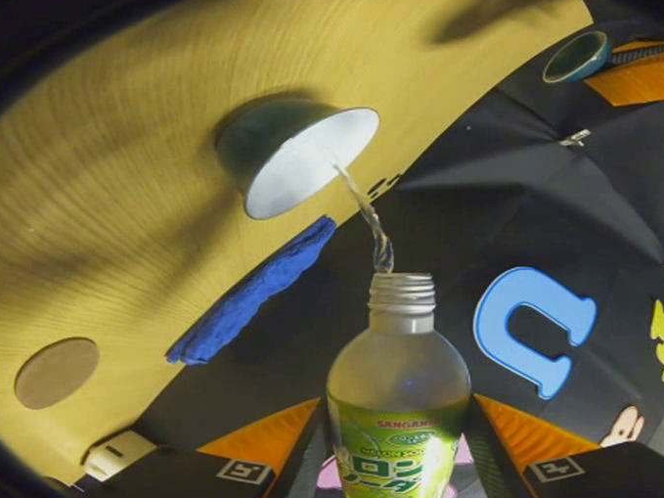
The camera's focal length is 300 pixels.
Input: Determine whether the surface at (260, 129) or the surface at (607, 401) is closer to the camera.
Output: That would be the surface at (260, 129).
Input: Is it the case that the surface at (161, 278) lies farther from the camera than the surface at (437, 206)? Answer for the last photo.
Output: no
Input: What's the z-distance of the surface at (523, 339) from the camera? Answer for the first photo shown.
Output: It's roughly 20.5 inches from the lens.
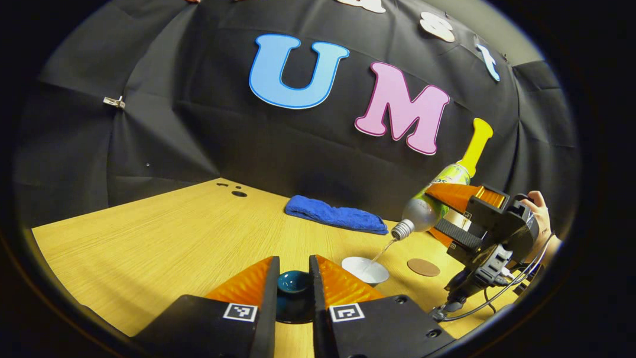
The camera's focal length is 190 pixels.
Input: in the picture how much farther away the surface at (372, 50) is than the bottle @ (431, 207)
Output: 15.0 inches, approximately.
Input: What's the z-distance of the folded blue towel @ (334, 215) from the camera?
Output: That's 25.4 inches.
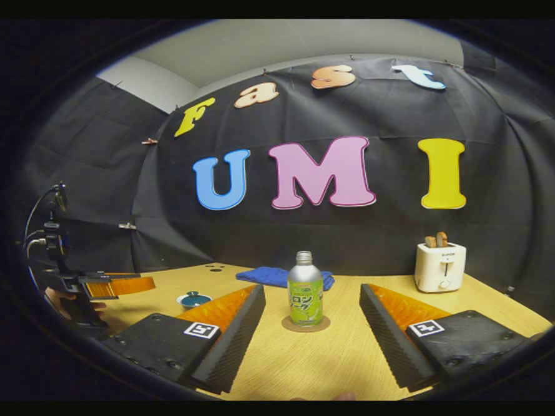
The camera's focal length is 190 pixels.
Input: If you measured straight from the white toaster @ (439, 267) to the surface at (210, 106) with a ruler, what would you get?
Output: Around 49.1 inches.
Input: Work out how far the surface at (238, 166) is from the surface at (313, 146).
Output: I get 12.4 inches.
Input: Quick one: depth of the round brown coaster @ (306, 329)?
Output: It's roughly 11.0 inches from the lens.
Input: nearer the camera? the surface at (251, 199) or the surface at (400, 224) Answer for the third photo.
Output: It's the surface at (400, 224).
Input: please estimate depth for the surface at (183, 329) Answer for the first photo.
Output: Looks like 13.0 inches.
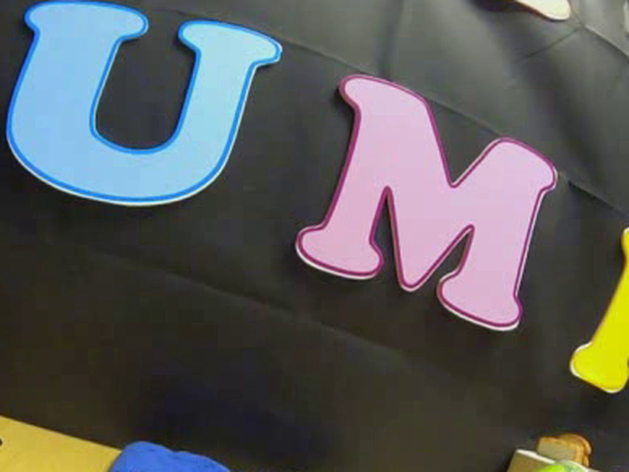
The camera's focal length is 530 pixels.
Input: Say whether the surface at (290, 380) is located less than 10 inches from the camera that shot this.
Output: no
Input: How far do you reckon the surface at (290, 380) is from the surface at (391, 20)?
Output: About 27.5 inches apart.
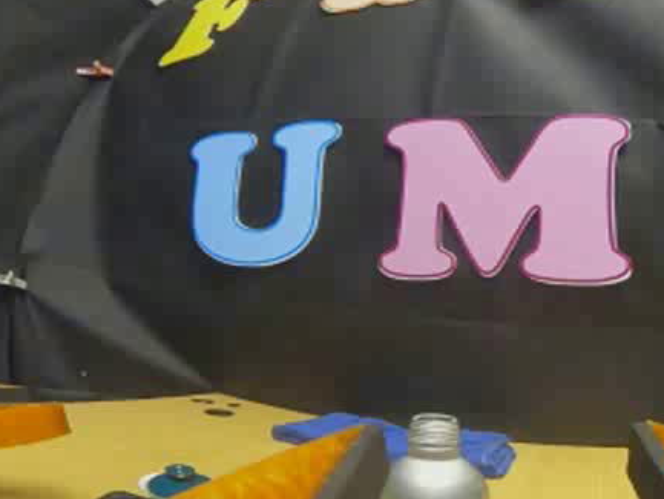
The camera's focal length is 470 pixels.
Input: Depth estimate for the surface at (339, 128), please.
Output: Approximately 29.6 inches.
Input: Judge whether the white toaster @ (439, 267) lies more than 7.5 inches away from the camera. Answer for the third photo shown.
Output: yes
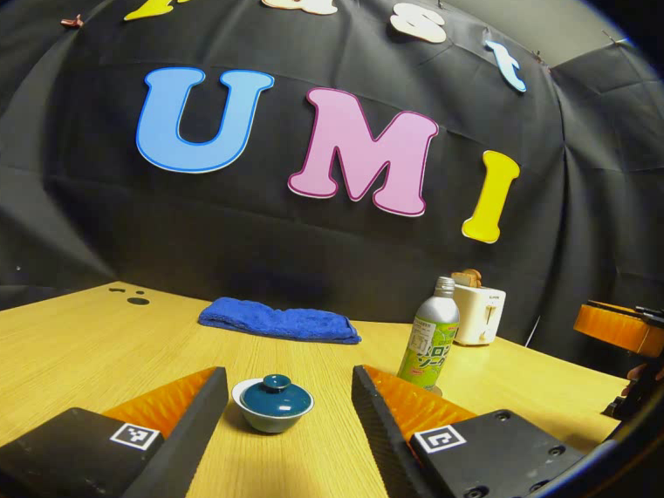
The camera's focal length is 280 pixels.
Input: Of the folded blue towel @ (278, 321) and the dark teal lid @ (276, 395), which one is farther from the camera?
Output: The folded blue towel, it's more distant.
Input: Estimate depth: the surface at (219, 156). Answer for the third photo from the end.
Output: The camera is 28.1 inches from the surface at (219, 156).
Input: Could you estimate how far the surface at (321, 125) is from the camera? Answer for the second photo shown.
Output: Close to 26.8 inches.
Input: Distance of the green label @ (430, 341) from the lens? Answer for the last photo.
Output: The green label @ (430, 341) sits about 13.5 inches away.
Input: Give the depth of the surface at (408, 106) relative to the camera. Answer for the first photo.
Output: Roughly 12.7 inches from the viewpoint.
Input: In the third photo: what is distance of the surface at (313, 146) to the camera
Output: Approximately 25.0 inches.
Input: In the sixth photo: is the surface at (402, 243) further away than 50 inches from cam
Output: no
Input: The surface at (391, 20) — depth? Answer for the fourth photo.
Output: Estimated at 33.0 inches.
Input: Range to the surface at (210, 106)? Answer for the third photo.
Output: Somewhere near 32.2 inches.
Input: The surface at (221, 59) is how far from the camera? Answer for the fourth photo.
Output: Depth: 28.7 inches.
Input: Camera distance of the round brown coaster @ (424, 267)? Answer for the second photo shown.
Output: Looks like 14.8 inches.
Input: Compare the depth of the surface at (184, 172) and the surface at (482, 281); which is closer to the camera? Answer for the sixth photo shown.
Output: Going with the surface at (184, 172).
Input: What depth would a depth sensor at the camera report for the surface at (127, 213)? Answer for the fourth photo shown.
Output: Maybe 26.3 inches.
